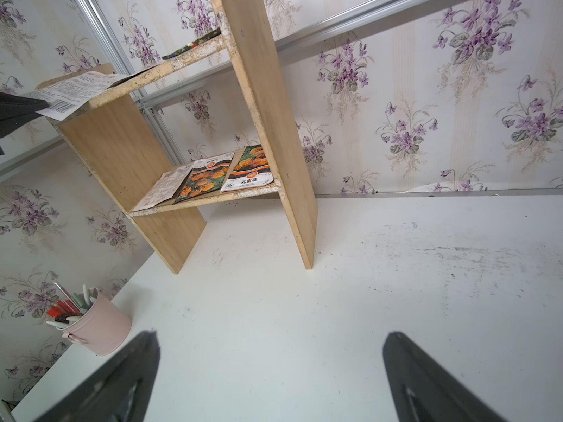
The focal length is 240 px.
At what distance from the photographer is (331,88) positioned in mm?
575

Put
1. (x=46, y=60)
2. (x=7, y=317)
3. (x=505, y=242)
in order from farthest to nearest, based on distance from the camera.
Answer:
(x=46, y=60)
(x=7, y=317)
(x=505, y=242)

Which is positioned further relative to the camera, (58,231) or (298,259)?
(58,231)

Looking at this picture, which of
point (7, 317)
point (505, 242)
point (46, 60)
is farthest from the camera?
point (46, 60)

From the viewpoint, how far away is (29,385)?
55.0 centimetres

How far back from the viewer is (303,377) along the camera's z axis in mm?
378

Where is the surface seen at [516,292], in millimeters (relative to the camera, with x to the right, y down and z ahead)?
(358, 116, 387)

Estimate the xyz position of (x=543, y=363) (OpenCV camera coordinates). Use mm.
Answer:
(326, 178, 319)

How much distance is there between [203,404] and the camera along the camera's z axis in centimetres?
38.9

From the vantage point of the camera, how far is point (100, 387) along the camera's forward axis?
67mm

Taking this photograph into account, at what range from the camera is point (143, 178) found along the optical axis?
57.6cm

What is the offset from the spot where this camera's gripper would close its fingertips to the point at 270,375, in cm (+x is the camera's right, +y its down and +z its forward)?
(-1.3, 20.4, 29.8)

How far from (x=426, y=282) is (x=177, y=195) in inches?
19.87

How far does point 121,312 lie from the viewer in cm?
54.6

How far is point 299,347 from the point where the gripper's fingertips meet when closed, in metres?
0.361

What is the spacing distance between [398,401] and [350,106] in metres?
0.591

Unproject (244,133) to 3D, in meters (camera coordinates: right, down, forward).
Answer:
(-0.120, -0.231, 0.746)

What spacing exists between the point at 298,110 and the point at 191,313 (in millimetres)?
543

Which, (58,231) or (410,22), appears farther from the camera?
(58,231)

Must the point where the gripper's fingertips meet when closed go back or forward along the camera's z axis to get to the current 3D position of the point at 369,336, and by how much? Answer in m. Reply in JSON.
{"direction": "forward", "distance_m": 0.301}

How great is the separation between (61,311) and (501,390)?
0.761 m

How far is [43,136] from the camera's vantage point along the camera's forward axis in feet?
1.854

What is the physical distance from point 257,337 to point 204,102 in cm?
63.5

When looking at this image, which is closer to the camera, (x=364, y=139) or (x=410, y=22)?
(x=410, y=22)

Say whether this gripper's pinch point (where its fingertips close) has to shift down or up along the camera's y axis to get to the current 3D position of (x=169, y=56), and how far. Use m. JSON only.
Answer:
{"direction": "up", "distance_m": 0.256}

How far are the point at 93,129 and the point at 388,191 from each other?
72.9cm

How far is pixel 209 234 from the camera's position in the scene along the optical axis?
0.748 meters
